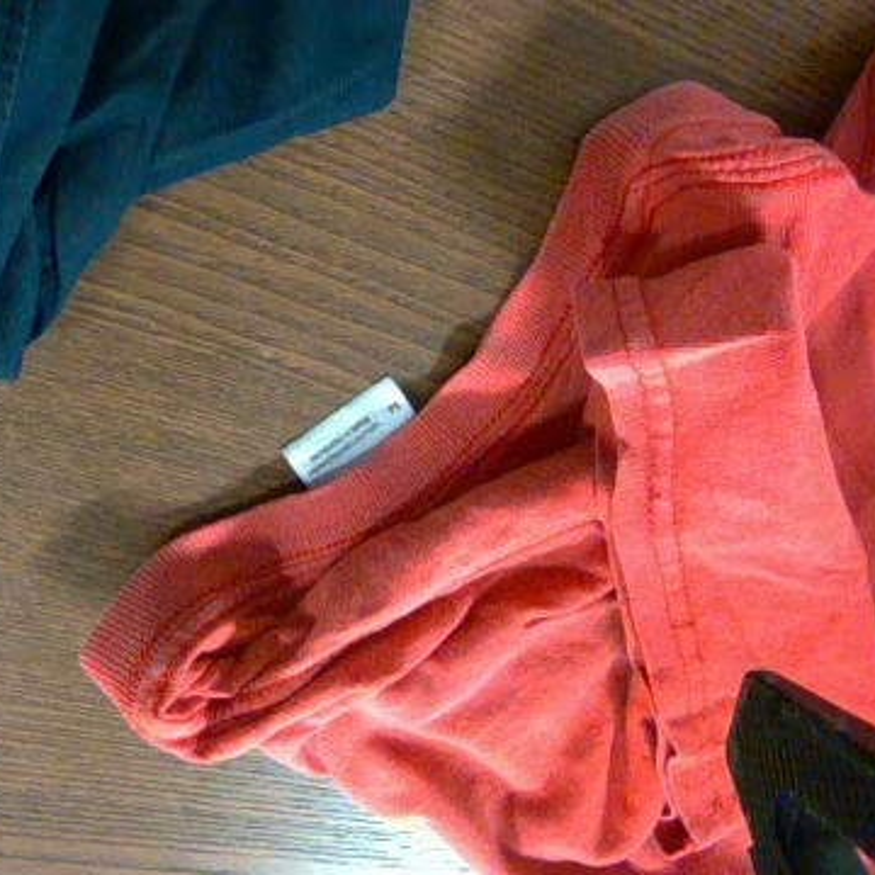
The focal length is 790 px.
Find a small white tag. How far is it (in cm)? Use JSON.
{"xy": [356, 428], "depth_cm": 20.0}
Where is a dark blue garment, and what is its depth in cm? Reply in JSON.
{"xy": [52, 105], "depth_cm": 13.8}
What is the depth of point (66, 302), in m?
0.179
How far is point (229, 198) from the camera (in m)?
0.179
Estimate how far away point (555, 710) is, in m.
0.220
